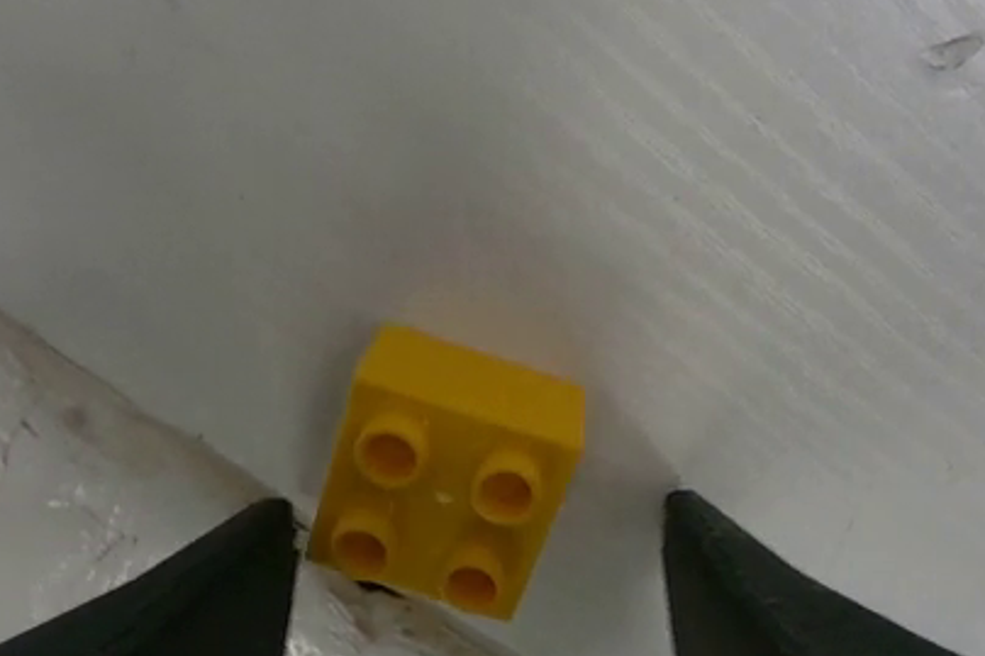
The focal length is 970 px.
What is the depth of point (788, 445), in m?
0.144
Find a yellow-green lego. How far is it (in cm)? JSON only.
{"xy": [462, 440], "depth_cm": 12.7}
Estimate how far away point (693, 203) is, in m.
0.129
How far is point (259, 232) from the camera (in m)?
0.137
